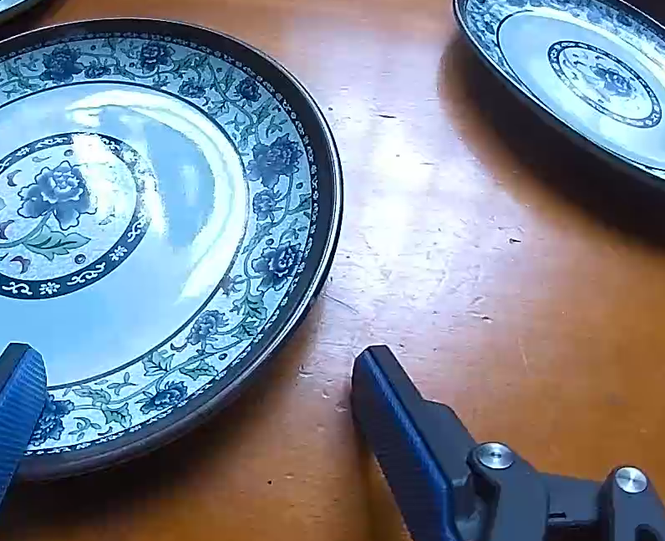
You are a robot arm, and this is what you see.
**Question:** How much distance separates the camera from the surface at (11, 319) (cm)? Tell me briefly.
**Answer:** 12.0 centimetres.

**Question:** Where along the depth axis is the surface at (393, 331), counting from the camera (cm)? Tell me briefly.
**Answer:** Roughly 14.0 centimetres from the viewpoint.

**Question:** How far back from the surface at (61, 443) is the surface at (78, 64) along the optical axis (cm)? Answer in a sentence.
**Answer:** The gap is 7.1 centimetres.

